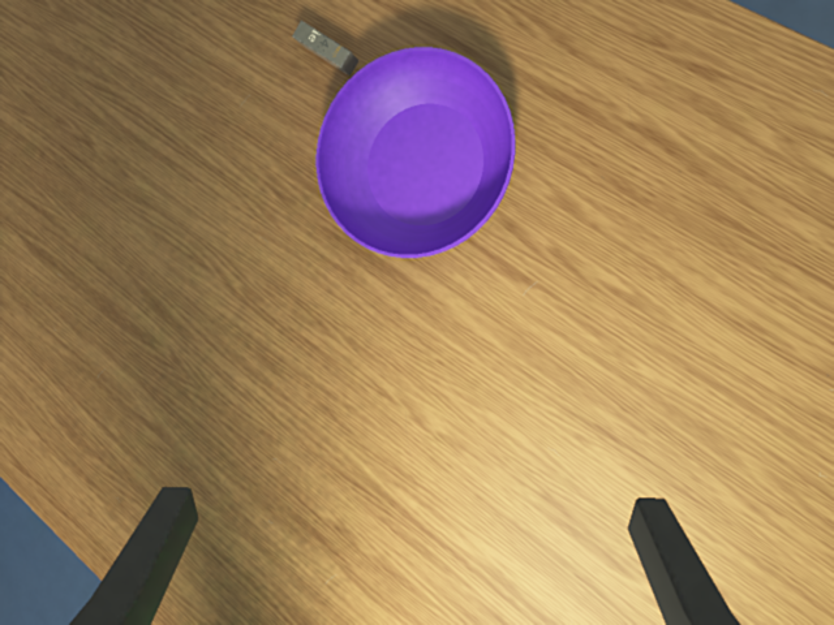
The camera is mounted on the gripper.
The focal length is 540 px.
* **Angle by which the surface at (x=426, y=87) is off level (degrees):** 38
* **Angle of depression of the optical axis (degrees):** 73
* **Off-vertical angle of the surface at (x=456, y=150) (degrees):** 90
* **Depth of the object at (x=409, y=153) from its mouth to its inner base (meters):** 0.035
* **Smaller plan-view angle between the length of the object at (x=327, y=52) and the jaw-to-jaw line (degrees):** 34
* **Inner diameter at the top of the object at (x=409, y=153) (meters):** 0.147
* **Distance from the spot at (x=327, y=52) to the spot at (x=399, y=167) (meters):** 0.109
